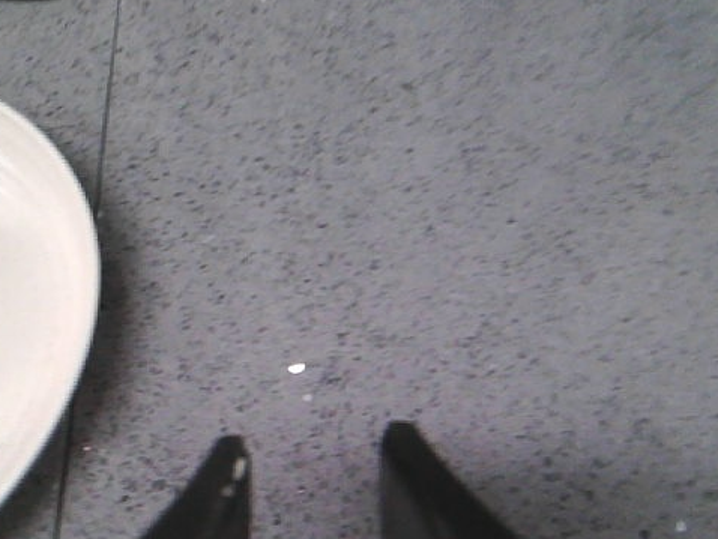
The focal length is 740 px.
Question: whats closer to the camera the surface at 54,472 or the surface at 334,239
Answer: surface at 54,472

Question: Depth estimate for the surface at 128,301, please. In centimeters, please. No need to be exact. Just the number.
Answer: 26

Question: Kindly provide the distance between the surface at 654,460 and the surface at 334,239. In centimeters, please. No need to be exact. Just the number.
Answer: 13

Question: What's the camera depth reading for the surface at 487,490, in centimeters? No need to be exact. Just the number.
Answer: 23

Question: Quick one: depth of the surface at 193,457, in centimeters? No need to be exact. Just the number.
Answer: 23

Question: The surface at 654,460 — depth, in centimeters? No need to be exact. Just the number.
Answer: 24

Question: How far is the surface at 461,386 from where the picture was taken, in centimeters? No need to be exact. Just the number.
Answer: 25

